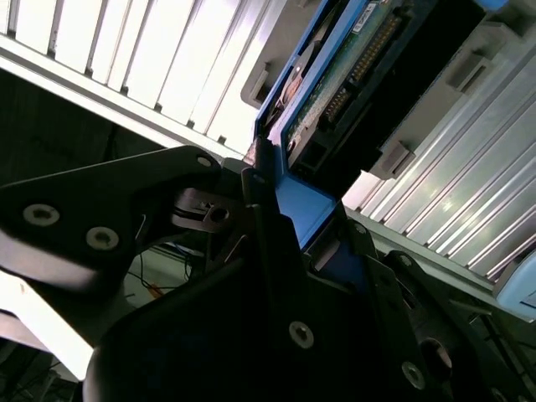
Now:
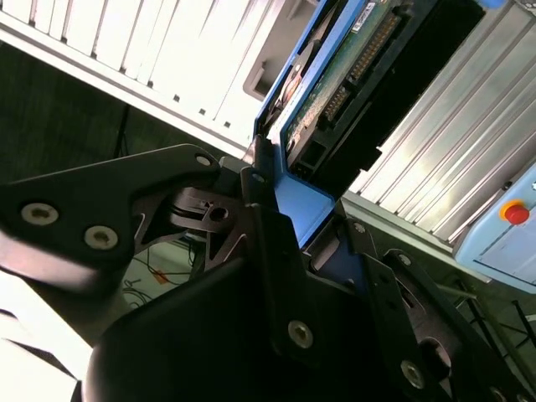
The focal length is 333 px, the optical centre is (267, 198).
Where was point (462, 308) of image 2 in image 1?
[476, 323]
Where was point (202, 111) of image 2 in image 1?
[190, 124]
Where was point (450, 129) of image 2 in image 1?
[499, 146]
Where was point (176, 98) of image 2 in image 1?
[157, 107]
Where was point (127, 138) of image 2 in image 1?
[119, 144]
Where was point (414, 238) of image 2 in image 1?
[446, 273]
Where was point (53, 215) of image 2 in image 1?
on the gripper
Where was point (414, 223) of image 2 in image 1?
[446, 256]
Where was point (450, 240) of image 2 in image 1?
[490, 275]
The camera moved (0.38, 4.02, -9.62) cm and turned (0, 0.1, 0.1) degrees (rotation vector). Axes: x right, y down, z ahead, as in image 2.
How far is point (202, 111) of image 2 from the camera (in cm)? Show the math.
In image 1: (190, 124)
Lens distortion: small
With the camera's turn undone = (190, 124) rotated by (0, -0.1, -0.1) degrees = (189, 124)
Shift in x = 189 - 202 = -13 px
Pixels from centre = 189 - 267 = -78 px
Depth = (focal length × move right - pixels from centre × move ahead) / shift = (333 × 0.38 - (-78) × (-9.62)) / (-13) = (126.54 - 750.36) / (-13) = -623.82 / (-13) = 48.0 cm
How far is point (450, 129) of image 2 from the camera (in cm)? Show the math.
In image 1: (499, 146)
Lens distortion: small
With the camera's turn undone = (499, 146) rotated by (0, -0.1, -0.1) degrees = (498, 146)
Shift in x = 498 - 450 = 48 px
Pixels from centre = 498 - 267 = 231 px
Depth = (focal length × move right - pixels from centre × move ahead) / shift = (333 × 0.38 - 231 × (-9.62)) / 48 = (126.54 - (-2222.22)) / 48 = 2348.76 / 48 = 48.9 cm
